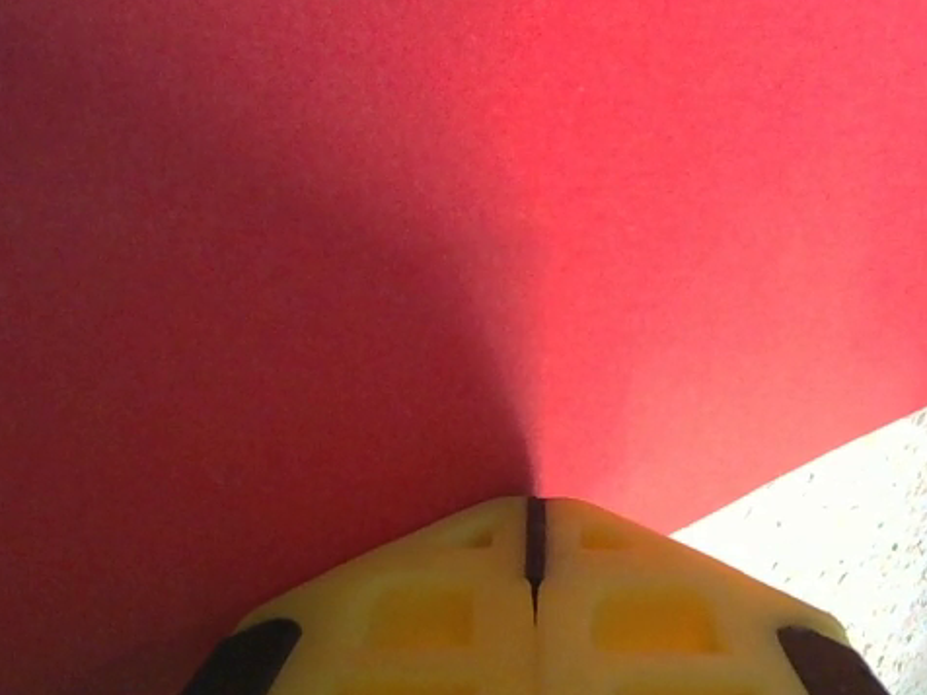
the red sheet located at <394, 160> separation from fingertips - 0.052 m
